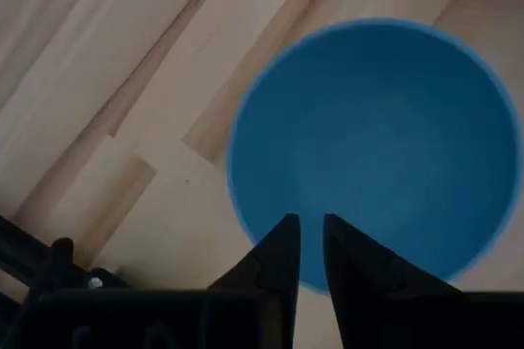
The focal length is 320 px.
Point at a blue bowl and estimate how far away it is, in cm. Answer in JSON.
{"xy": [376, 141], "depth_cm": 22.0}
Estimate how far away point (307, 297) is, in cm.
25.4
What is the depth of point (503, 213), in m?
0.165
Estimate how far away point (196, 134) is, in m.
0.228
